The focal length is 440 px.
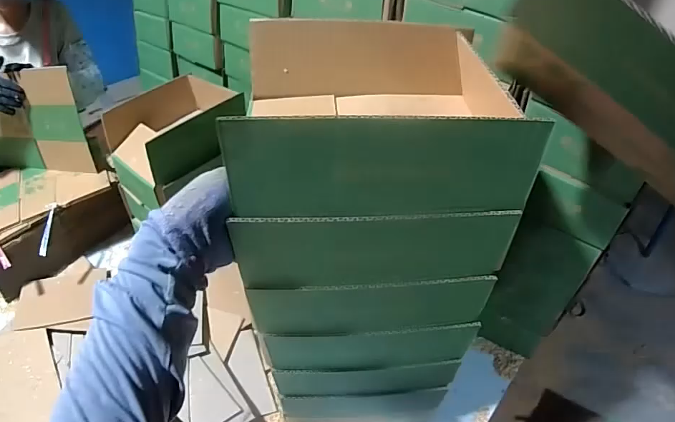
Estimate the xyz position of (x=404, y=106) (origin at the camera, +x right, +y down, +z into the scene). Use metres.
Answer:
(0.073, -0.116, 0.472)

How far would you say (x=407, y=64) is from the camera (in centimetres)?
45.2

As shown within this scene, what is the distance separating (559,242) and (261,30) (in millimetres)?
544

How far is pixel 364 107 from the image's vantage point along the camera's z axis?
472 mm

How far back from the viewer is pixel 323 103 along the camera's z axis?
0.474 meters

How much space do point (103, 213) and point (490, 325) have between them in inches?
34.06

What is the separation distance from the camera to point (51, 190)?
888mm

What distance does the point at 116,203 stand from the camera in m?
0.924

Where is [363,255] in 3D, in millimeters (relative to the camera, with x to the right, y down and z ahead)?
(22, 38, 379)

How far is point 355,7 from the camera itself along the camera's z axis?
2.078 ft

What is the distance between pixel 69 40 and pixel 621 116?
1283 mm

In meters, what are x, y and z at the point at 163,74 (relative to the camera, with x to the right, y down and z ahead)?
(-0.484, -0.355, 1.089)

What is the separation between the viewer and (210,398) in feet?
2.287

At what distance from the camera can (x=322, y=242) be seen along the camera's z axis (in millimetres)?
367

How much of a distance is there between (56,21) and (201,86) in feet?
1.761

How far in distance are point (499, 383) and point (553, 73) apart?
26.13 inches

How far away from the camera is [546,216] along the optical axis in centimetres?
63.5

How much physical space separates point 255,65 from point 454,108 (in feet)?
0.750
